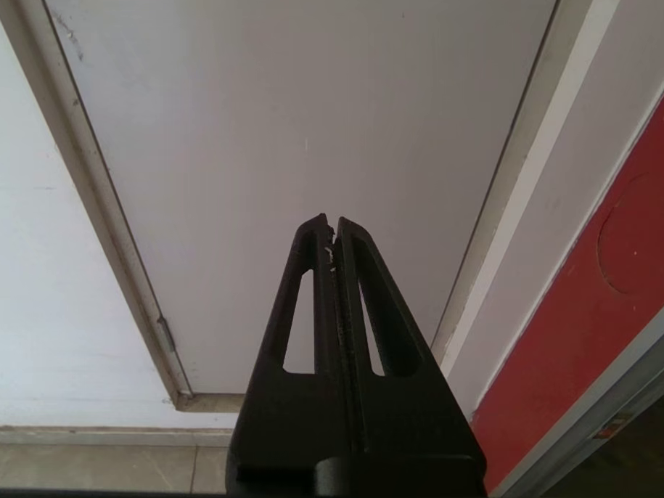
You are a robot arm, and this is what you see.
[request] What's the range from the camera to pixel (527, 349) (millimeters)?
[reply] 820 mm
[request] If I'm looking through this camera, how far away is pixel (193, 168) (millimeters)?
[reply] 603 mm
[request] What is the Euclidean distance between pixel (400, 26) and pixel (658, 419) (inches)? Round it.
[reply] 26 in
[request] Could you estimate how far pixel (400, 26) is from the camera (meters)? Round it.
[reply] 0.49 m
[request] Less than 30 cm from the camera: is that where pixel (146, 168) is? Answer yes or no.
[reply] no
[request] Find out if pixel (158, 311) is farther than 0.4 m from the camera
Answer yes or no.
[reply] yes
